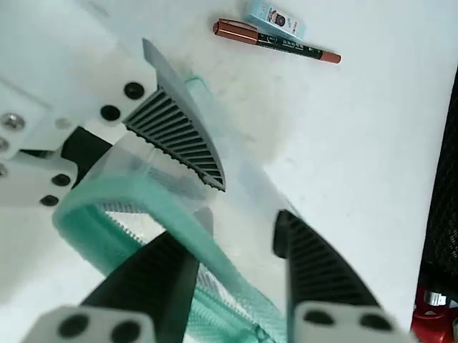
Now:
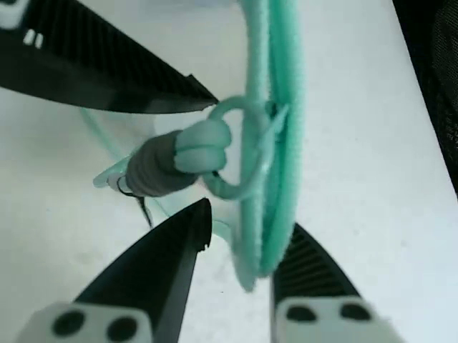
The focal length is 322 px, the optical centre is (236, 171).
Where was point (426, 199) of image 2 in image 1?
[353, 252]
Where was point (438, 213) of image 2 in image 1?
[358, 266]
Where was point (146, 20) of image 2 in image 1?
[165, 14]
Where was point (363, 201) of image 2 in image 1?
hidden
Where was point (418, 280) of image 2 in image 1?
hidden
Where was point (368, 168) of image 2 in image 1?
[313, 210]
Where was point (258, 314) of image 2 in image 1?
hidden
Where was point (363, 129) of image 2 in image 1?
[323, 175]
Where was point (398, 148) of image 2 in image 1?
[347, 201]
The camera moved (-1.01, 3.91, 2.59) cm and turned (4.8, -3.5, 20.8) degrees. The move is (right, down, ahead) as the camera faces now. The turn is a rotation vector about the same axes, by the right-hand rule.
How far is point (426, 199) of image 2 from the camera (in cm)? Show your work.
Same point in image 1: (353, 252)
Lens distortion: small
Corrected for the turn = (353, 252) rotated by (-4.8, 3.5, -20.8) degrees = (405, 230)
Disparity in y = 230 - 199 = 31 px
Pixels from centre = 230 - 171 = 59 px
Depth = (focal length * move down - pixels from centre * move ahead) / disparity = (322 * 3.91 - 59 * 2.59) / 31 = (1259.02 - 152.81) / 31 = 1106.21 / 31 = 35.7 cm
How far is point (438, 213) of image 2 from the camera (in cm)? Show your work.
Same point in image 1: (358, 266)
Lens distortion: small
Corrected for the turn = (358, 266) rotated by (-4.8, 3.5, -20.8) degrees = (416, 242)
Disparity in y = 242 - 213 = 29 px
Pixels from centre = 242 - 171 = 71 px
Depth = (focal length * move down - pixels from centre * move ahead) / disparity = (322 * 3.91 - 71 * 2.59) / 29 = (1259.02 - 183.89) / 29 = 1075.13 / 29 = 37.1 cm
